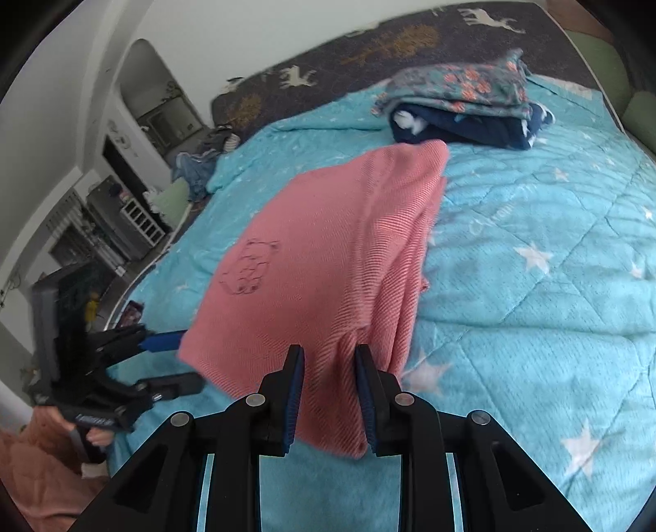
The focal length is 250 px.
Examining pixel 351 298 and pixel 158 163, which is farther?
pixel 158 163

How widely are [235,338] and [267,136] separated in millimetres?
1136

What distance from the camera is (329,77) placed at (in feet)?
3.00

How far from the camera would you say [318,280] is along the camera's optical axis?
0.514ft

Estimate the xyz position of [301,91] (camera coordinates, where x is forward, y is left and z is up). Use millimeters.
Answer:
(1013, 130, 852)

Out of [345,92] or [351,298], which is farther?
[345,92]

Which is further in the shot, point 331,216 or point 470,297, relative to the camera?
point 331,216

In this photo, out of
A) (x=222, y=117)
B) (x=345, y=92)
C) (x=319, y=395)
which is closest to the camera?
(x=319, y=395)

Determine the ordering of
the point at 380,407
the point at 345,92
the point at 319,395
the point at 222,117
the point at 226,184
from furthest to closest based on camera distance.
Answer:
the point at 222,117
the point at 226,184
the point at 345,92
the point at 319,395
the point at 380,407

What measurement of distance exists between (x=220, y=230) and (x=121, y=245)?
4448mm

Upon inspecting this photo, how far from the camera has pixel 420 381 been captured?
0.377 ft

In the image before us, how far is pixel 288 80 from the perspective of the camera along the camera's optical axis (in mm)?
1045

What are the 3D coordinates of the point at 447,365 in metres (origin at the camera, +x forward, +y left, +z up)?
(0.114, -0.062, -0.051)

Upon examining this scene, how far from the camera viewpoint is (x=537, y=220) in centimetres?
15.0

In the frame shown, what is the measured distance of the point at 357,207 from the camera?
0.613 ft

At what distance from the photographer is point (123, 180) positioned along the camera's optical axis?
286.9 centimetres

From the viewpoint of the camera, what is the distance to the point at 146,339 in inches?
7.70

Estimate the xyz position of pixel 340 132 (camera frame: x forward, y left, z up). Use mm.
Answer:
(745, -38, 438)

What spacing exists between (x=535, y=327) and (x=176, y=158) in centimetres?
163.0

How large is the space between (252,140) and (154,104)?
2985 mm

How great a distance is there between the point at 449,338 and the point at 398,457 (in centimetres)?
6.9

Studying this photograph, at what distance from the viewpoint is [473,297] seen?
5.28 inches

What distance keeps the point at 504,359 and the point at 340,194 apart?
0.576 ft
